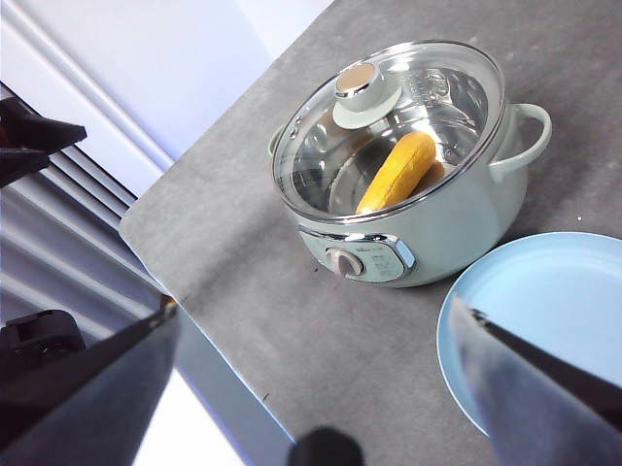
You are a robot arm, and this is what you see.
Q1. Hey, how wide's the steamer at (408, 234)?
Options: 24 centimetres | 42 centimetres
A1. 24 centimetres

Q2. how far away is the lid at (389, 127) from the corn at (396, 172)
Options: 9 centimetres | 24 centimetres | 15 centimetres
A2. 9 centimetres

